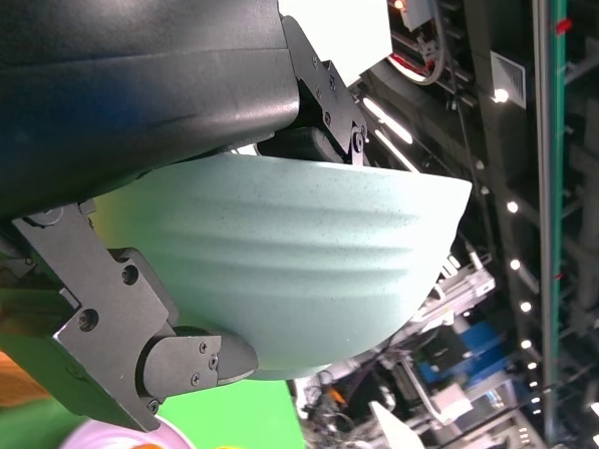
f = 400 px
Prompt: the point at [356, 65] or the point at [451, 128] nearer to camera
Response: the point at [356, 65]

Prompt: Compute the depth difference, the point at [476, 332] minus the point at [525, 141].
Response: 1.7 meters

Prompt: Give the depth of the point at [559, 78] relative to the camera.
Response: 3.1 meters

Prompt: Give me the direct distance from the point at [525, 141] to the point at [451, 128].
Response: 1.1 meters

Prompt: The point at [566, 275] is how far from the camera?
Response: 5.0 meters

